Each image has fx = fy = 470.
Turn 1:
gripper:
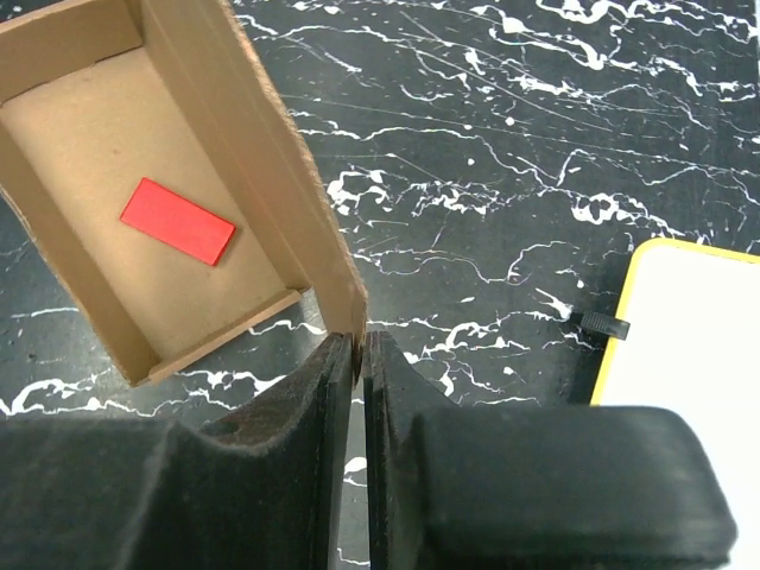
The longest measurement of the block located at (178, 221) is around 5.9 cm.
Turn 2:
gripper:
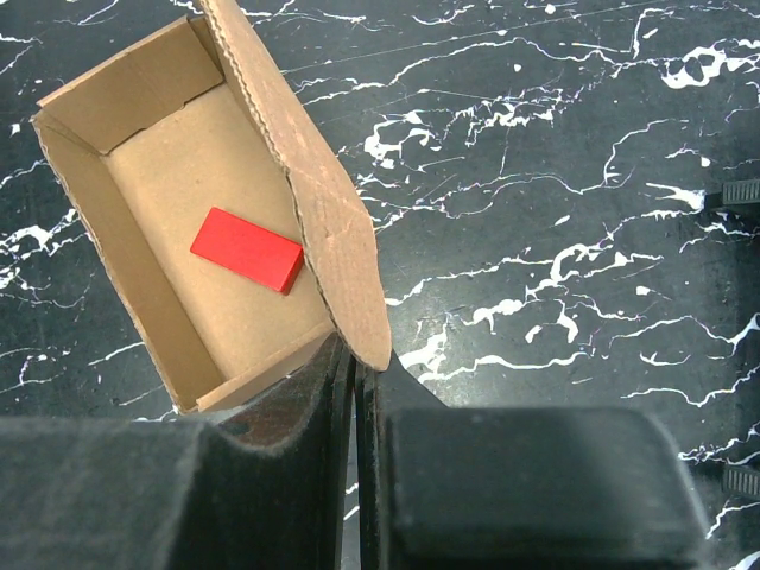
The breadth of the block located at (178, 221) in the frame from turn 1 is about 2.8 cm.
